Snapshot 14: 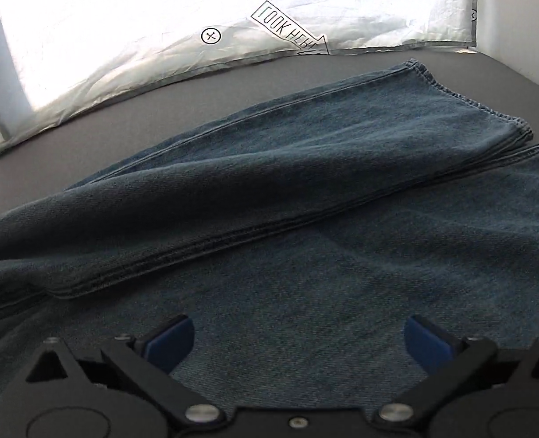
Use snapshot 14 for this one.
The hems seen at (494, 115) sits 12.0 inches from the camera.
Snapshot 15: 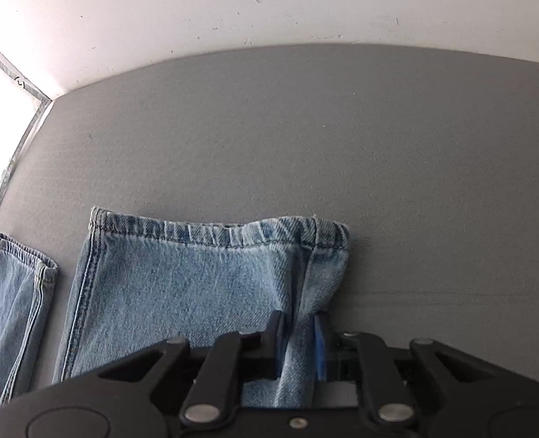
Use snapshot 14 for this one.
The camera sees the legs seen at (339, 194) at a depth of 8.4 inches.
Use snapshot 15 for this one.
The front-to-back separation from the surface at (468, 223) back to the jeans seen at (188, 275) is 1.3 inches.
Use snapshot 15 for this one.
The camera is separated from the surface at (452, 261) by 5.4 inches.
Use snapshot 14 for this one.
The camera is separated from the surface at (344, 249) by 7.8 inches.
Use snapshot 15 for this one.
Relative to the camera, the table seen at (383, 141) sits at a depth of 7.1 inches.
